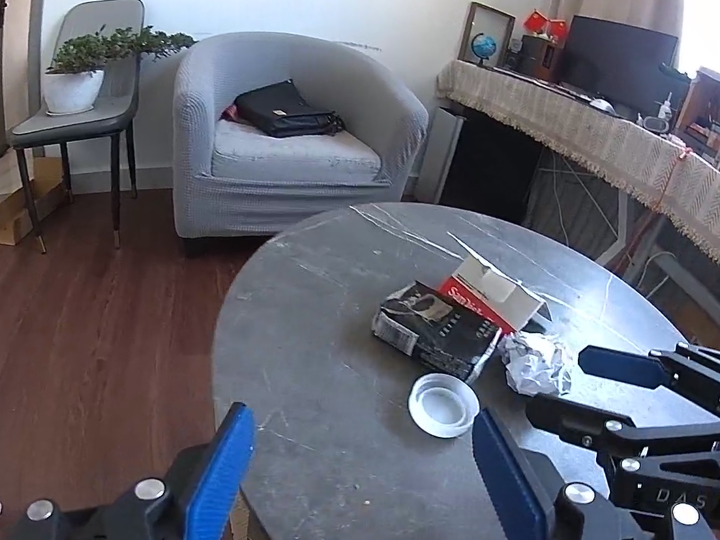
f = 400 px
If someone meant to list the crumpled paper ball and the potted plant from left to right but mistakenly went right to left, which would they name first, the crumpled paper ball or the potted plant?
the crumpled paper ball
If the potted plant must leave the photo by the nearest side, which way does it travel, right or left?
left
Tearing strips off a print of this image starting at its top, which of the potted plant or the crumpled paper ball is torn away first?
the potted plant
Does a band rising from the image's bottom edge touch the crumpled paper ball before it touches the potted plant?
yes
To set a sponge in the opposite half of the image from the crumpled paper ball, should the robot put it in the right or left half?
left
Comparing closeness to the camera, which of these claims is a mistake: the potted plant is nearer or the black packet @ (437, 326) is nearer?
the potted plant is nearer
